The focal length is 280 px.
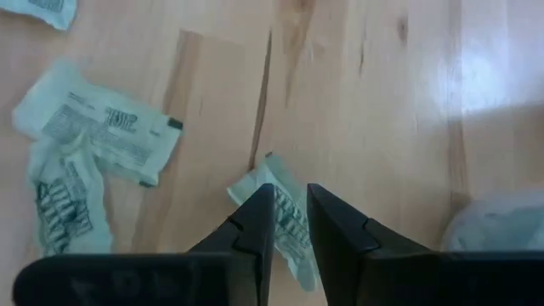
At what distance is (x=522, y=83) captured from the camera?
19.7cm

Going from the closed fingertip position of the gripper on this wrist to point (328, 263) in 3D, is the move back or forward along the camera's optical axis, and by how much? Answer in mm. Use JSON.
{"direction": "back", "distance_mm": 22}

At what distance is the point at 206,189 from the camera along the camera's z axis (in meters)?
0.124

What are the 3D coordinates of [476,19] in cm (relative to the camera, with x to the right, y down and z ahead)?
(14.6, -9.3, 19.5)

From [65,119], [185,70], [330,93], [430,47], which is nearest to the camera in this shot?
[65,119]

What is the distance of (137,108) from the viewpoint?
11.8cm

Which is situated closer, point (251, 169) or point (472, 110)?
point (251, 169)

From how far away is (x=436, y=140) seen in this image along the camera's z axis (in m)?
0.166

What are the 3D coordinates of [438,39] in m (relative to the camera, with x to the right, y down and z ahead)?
(0.110, -0.074, 0.181)

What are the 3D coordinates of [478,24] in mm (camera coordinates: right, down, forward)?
(147, -90, 194)

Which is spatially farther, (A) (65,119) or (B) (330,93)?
(B) (330,93)

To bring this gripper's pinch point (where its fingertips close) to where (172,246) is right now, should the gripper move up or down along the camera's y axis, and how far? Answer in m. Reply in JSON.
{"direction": "down", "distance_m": 0.022}

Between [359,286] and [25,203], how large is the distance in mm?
121

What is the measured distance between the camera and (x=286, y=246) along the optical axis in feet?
0.404

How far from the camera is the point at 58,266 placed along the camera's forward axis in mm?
35

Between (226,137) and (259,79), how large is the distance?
0.035m

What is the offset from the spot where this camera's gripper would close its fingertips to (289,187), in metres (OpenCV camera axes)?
(-0.002, -0.002, 0.020)

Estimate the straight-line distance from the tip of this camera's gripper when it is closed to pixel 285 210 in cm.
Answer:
1.8

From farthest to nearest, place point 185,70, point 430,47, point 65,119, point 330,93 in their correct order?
point 430,47 → point 330,93 → point 185,70 → point 65,119

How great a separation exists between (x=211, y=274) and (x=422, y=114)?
0.169 metres

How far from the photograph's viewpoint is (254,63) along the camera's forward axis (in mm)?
141

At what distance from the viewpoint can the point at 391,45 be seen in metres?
0.168

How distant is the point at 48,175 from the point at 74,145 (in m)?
0.014

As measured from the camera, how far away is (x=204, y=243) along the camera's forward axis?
0.063 m

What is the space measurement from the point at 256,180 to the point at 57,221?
7.8 cm

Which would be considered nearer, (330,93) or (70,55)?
(70,55)

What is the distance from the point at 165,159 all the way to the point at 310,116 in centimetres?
7.4
